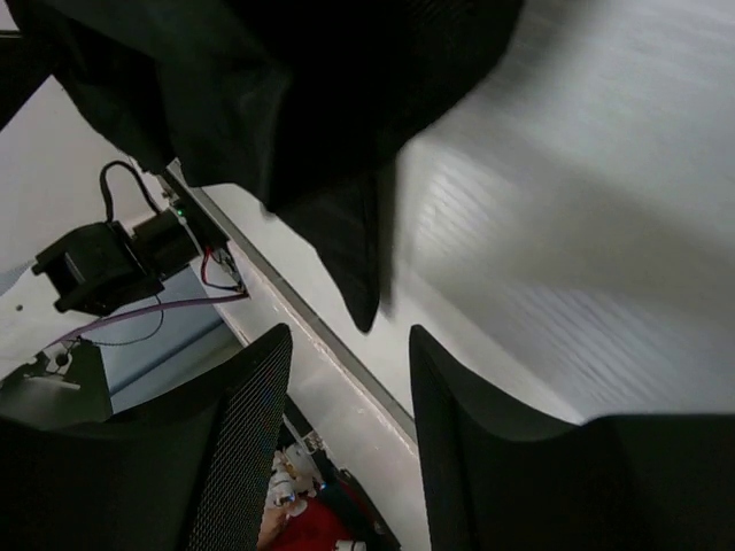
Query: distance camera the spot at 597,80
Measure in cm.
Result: 7 cm.
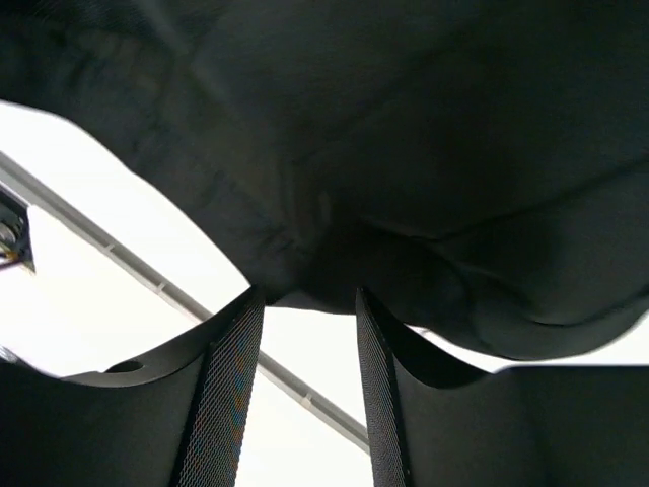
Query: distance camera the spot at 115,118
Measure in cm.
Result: 20 cm.
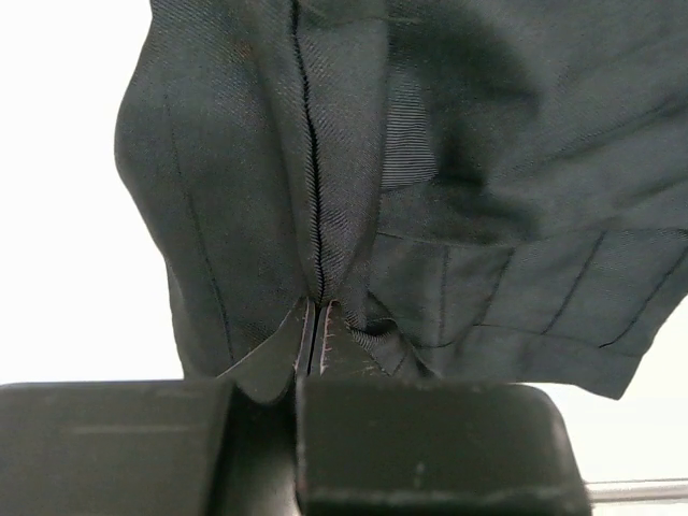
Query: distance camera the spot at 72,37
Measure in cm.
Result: 14 cm.
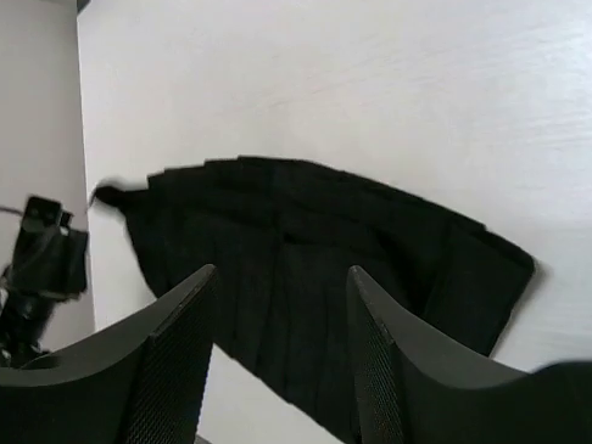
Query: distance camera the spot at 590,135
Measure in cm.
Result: 26 cm.
